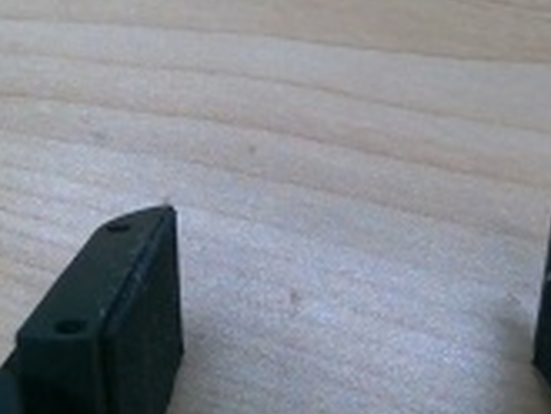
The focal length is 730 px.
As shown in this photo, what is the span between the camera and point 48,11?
147 millimetres

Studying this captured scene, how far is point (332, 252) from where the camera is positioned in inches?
4.62

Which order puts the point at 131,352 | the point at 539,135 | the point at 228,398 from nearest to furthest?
1. the point at 131,352
2. the point at 228,398
3. the point at 539,135

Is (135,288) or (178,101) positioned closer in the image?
(135,288)

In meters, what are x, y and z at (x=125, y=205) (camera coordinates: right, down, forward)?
(-0.025, 0.000, 0.123)

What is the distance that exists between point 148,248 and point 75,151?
50mm

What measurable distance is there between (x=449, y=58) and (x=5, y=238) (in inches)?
3.38

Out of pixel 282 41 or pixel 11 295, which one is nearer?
pixel 11 295

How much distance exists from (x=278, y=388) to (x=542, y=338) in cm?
4.0

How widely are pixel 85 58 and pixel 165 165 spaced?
30mm

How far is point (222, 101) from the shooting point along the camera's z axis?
0.13 meters

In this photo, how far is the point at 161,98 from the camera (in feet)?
0.44

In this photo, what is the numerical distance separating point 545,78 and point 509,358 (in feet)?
0.19

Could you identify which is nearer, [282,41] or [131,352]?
[131,352]

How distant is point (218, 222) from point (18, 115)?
0.04 metres

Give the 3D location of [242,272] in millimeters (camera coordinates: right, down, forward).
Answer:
(-5, 10, 116)

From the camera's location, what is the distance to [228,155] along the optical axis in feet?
0.42

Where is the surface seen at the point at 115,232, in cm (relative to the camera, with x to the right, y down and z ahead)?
(-2.0, 0.3, 9.0)

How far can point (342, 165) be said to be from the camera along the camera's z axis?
4.96 inches

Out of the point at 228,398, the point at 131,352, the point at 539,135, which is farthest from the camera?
the point at 539,135

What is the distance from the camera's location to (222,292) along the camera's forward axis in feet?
0.37

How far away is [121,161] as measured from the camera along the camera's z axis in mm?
127

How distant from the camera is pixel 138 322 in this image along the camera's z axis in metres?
0.08
